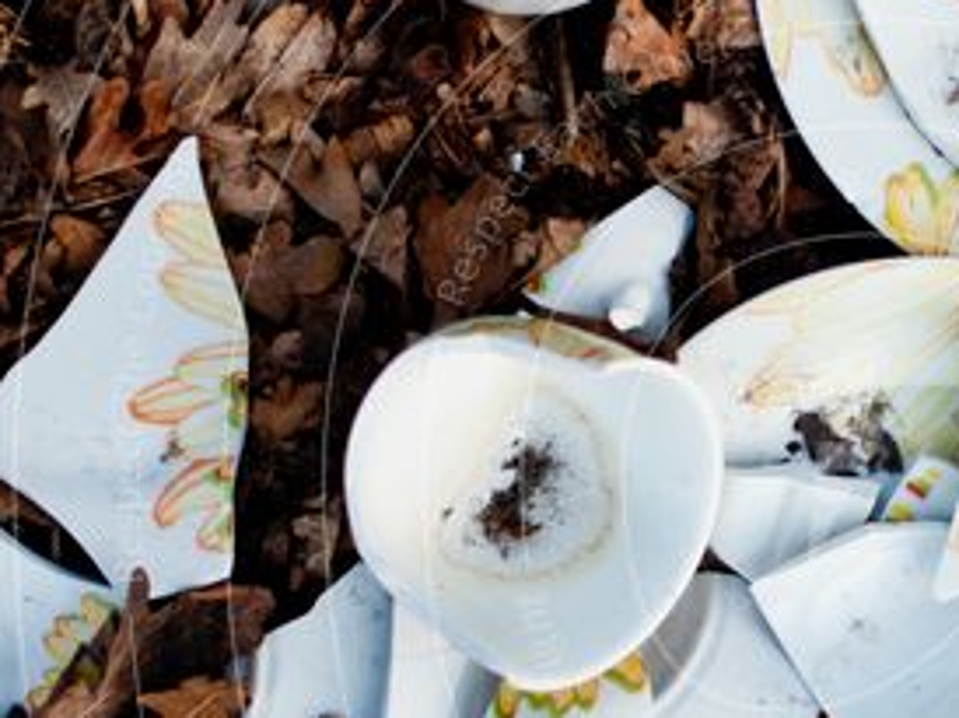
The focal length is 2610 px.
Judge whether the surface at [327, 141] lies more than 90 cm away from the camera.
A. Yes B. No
B

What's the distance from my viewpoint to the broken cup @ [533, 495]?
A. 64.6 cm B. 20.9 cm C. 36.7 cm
A

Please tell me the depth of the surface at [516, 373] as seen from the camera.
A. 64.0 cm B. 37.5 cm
A

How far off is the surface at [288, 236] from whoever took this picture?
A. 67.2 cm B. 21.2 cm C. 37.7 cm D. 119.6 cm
A

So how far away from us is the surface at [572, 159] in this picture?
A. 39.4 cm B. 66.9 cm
B

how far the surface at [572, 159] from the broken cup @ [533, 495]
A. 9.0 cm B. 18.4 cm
A

